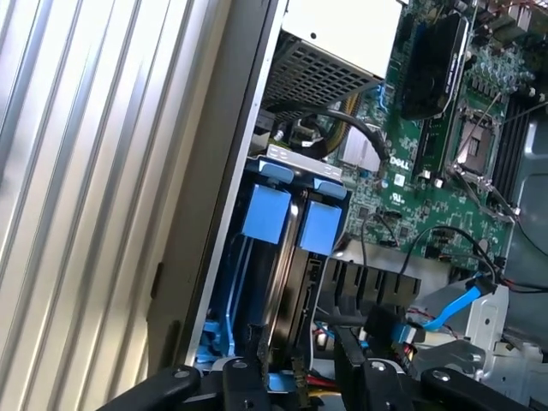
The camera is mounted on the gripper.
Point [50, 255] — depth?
27.6 centimeters

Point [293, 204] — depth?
18.4 centimeters

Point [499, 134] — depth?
42.3 centimeters

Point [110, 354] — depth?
29.6 centimeters

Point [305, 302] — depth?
18.6 centimeters

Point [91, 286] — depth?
28.8 centimeters

